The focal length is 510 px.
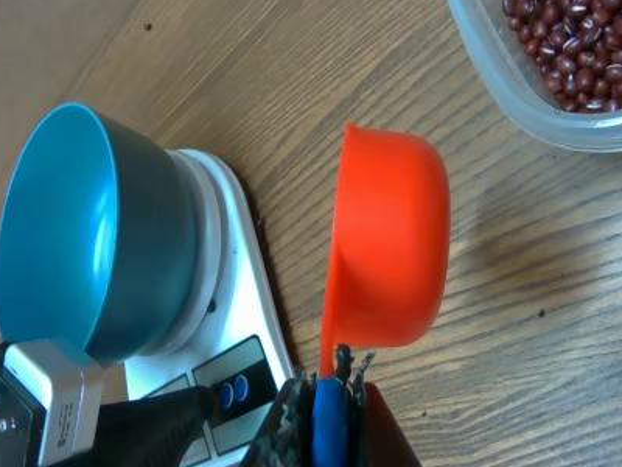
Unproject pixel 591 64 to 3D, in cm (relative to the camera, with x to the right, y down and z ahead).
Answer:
(9.9, -6.0, 17.0)

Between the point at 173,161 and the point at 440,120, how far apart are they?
0.552 feet

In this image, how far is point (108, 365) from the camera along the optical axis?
11.70 inches

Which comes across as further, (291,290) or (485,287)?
(291,290)

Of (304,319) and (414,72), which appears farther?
(304,319)

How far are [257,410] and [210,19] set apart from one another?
30.8cm

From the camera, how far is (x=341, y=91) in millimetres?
309

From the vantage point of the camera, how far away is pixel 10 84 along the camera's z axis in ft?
1.90

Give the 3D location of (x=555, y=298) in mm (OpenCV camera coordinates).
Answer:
(105, 28, 210)

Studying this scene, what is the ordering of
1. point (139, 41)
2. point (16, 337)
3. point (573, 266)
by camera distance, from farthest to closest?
point (139, 41) > point (16, 337) > point (573, 266)

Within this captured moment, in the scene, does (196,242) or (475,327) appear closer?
(475,327)

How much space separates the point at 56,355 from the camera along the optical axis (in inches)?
8.95

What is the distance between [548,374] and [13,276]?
1.139 ft

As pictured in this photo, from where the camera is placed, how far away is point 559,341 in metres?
0.21

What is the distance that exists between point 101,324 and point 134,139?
4.17 inches

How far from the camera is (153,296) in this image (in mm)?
285

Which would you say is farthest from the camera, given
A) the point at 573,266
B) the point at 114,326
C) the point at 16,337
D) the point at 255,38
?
the point at 255,38

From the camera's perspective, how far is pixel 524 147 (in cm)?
22.7

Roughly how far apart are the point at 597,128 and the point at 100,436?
260mm

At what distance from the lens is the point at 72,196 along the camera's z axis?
0.38m

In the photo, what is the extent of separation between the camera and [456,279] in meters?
0.24

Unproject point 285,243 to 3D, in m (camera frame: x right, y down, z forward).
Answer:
(-0.016, 0.006, 0.325)
